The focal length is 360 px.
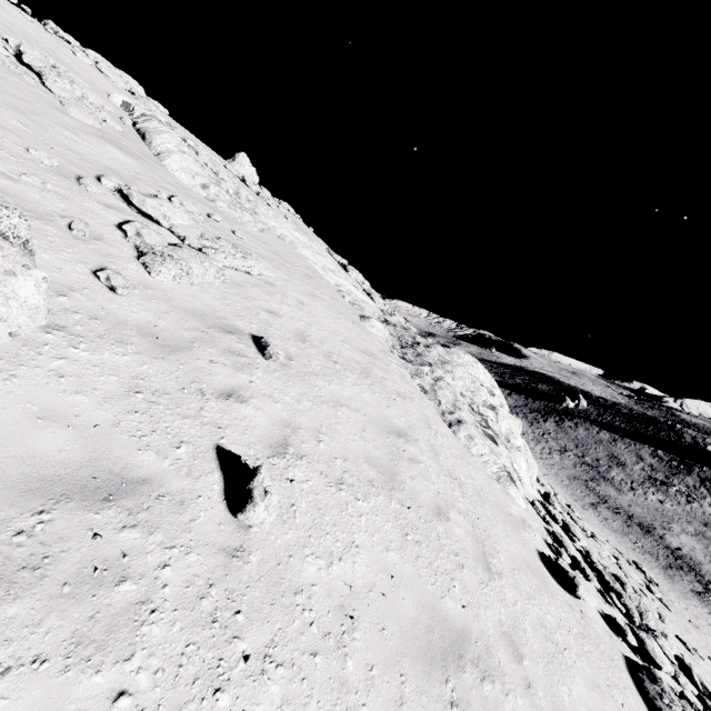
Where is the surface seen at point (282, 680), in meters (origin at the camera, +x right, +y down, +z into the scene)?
(-0.59, 2.65, 2.90)

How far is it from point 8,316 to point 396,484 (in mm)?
5845

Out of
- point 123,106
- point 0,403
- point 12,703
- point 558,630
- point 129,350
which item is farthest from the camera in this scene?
point 123,106

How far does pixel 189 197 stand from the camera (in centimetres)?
1304

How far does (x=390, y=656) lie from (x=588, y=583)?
930cm

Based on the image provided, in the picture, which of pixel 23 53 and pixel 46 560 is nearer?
pixel 46 560

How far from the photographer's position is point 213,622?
115 inches

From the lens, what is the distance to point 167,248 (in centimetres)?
770

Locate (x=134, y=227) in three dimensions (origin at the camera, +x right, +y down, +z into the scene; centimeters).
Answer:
(-475, -276, 766)

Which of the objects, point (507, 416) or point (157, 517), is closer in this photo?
point (157, 517)

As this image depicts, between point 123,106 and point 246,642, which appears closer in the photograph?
point 246,642

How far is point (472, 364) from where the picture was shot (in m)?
16.5

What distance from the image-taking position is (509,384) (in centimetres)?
7969

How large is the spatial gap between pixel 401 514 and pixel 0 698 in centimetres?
467

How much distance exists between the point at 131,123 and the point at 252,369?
16483mm

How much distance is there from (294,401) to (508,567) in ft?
17.0

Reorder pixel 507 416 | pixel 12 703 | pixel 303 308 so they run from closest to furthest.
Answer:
pixel 12 703
pixel 303 308
pixel 507 416

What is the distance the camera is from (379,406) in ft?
28.6

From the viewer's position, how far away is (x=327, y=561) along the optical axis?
412 cm

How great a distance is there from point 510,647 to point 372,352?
848 cm

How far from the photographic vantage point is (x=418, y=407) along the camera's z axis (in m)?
10.8

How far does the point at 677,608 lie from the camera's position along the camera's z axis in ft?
70.9

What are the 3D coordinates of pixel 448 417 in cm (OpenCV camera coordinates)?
(312, 207, 1195)
